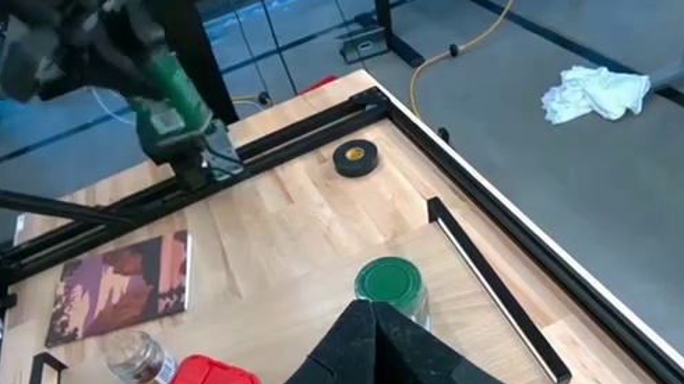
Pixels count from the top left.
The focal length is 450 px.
Jaw opening for the black tape roll at (356, 158), in cm? Leave out the unit.

7.4

From the camera's point of view, is the black tape roll at (356, 158) or the green-lidded jar at (387, 281) farther away?

black tape roll

Checking: how far is the black tape roll at (356, 158) from the green-lidded jar at (387, 281), in cm? Leave out the unit.

49.2

